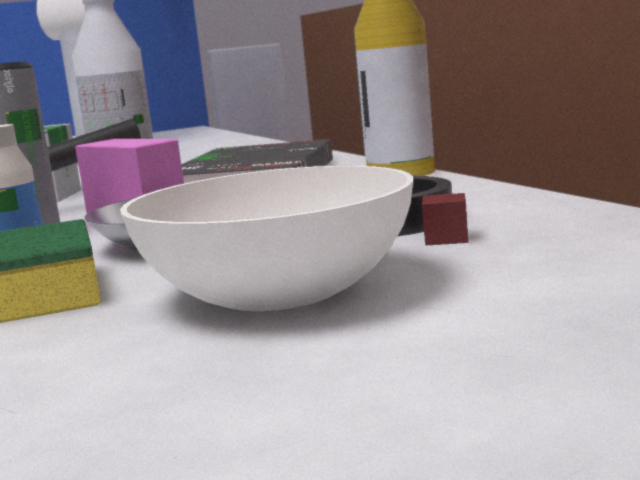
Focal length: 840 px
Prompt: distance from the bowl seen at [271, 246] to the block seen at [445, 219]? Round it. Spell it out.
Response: seventeen centimetres

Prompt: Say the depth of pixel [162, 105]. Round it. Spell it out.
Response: one hundred fifty-three centimetres

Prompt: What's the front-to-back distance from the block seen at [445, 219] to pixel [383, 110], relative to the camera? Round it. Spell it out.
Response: twenty-four centimetres

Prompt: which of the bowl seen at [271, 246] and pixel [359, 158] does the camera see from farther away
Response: pixel [359, 158]

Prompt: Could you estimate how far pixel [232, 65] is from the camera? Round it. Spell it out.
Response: two hundred seven centimetres

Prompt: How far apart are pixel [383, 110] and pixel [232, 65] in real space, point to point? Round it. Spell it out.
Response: one hundred thirty-nine centimetres

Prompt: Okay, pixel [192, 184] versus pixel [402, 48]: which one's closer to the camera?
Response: pixel [192, 184]

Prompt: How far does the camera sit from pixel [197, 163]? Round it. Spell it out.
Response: eighty-three centimetres

